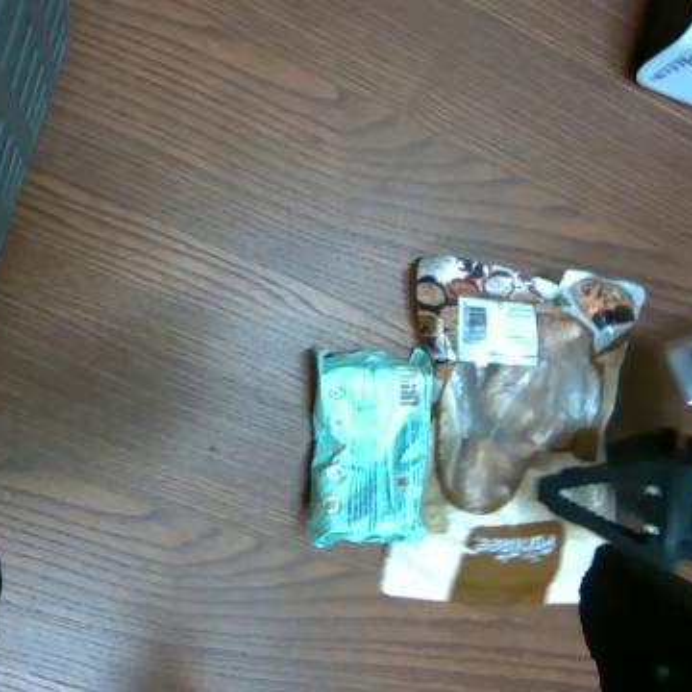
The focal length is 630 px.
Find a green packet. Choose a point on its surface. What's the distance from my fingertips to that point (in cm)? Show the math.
Where the fingertips would meet: at (280, 569), depth ~ 9.5 cm
Green packet: at (375, 387), depth ~ 38.1 cm
Forward = object depth - fingertip depth = 38.1 - 9.5 = 28.6 cm
Right of the fingertips ~ 5.5 cm
Down from the fingertips ~ -1.0 cm
Straight-line distance = sqrt(forward**2 + right**2 + down**2) = sqrt(28.6**2 + 5.5**2 + (-1.0)**2) = 29.1 cm
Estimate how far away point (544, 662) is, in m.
0.45
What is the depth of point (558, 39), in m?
0.42
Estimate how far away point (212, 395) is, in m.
0.39
